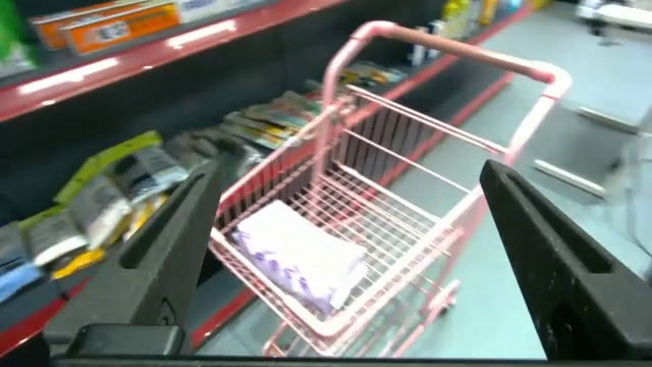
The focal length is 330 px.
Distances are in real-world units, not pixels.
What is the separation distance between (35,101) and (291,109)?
730 millimetres

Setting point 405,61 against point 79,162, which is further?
point 405,61

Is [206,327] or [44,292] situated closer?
[44,292]

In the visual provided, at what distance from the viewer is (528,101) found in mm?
2131

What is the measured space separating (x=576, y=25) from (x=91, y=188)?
369.7 centimetres

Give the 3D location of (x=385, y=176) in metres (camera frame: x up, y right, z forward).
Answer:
(0.036, 0.289, 1.523)

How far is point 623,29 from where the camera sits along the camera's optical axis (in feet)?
3.946

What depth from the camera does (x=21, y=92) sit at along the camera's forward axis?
20.14 inches

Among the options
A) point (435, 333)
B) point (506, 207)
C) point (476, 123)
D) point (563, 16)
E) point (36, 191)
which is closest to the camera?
point (506, 207)

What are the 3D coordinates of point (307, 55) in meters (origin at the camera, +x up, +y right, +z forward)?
(0.494, -0.056, 1.280)

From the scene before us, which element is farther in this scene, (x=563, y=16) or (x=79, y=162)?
(x=563, y=16)

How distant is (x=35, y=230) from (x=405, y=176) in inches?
56.30

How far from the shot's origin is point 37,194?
0.852 meters

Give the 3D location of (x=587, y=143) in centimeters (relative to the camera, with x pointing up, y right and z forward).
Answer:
(23.4, 148.8, 185.5)

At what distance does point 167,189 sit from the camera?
32.27 inches

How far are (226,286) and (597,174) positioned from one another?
184.3 centimetres

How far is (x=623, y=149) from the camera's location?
1840 mm

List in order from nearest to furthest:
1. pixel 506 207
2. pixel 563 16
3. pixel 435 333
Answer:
pixel 506 207
pixel 435 333
pixel 563 16

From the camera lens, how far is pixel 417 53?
1.378 m

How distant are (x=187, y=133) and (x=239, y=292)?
0.551 m

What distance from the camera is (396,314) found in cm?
117.1

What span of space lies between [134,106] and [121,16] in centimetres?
38.8

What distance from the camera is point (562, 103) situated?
2.095m
